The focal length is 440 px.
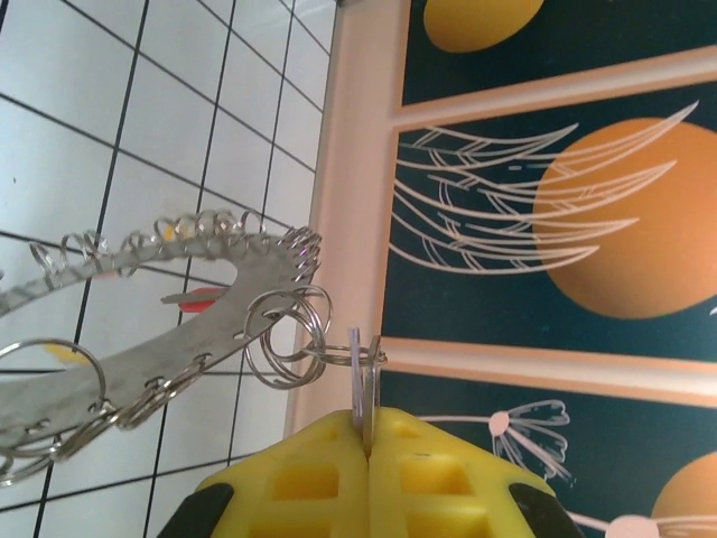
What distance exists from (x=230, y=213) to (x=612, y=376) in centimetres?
45.5

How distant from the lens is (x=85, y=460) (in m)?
0.375

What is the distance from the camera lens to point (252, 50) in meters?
0.552

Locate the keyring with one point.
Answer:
[168,348]

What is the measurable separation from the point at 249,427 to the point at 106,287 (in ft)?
0.830

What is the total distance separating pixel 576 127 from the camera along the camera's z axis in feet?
1.796

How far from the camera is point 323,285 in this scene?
67.3cm

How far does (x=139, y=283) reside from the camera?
0.419 metres

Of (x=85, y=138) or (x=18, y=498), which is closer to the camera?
(x=18, y=498)

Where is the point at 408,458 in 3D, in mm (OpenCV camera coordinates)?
(8, 30, 71)

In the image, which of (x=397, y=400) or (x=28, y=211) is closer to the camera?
(x=28, y=211)

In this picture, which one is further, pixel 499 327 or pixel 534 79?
pixel 534 79

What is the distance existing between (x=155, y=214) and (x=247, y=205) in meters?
0.131

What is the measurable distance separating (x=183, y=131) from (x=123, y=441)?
31.0cm

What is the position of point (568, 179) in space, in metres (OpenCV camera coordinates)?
(0.258, -0.115, 0.540)

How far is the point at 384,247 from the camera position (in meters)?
0.640

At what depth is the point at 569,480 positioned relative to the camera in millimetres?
476

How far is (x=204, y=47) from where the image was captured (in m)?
0.486
